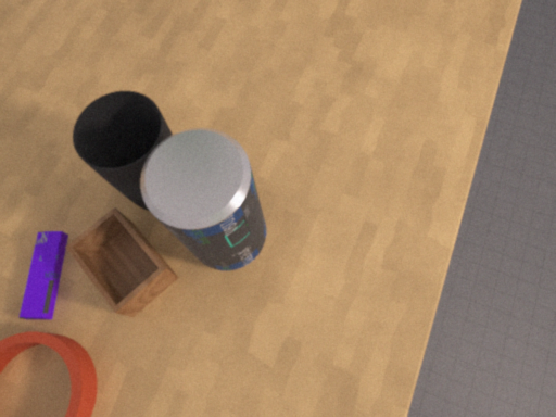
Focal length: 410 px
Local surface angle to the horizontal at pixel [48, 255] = 0°
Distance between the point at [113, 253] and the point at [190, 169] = 15 centimeters
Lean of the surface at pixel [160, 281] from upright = 1°
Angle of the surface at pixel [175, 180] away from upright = 90°
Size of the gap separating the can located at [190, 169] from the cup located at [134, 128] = 2 centimeters
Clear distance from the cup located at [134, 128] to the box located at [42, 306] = 6 centimeters
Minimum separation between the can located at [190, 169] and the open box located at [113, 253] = 2 centimeters
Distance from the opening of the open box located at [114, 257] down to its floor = 3 centimeters
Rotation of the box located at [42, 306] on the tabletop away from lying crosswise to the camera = 90°
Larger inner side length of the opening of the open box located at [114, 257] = 6 centimeters
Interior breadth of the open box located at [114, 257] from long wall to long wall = 4 centimeters
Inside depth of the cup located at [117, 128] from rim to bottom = 9 centimeters
